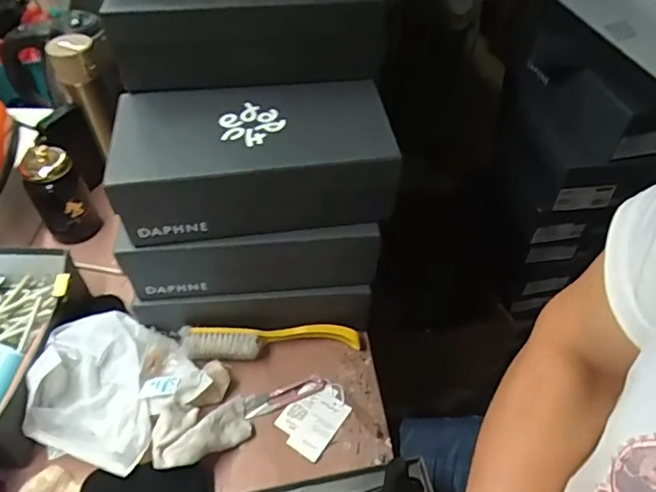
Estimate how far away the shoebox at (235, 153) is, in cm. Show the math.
Edge pixels: (105, 171), (400, 155)
Real size across the line of sight ≈ 33.3 cm
Size in the image = √((400 − 105)² + (171 − 155)²) = 295 px
Focal length ≈ 540 px
Distance from the camera = focal length × real size / size in the image = 540 × 33.3 / 295 = 61.0 cm
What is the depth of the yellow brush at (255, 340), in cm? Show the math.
Edge pixels: (181, 344), (361, 341)
Real size across the line of sight ≈ 23.4 cm
Size in the image = √((361 − 181)² + (344 − 341)²) = 180 px
Distance from the camera = focal length × real size / size in the image = 540 × 23.4 / 180 = 70.2 cm
